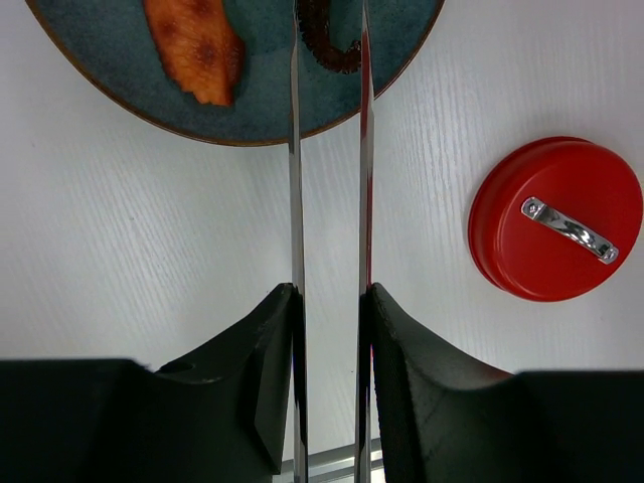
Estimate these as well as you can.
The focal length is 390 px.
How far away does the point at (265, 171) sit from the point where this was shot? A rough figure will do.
Roughly 239 millimetres
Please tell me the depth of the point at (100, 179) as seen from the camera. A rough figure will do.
Roughly 232 millimetres
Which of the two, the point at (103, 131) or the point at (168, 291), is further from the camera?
The point at (168, 291)
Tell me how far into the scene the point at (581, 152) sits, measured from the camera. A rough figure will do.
Roughly 231 millimetres
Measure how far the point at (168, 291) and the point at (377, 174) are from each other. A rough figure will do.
Roughly 156 millimetres
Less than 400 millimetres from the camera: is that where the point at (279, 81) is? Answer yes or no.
Yes
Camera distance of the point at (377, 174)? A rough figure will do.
Roughly 245 millimetres
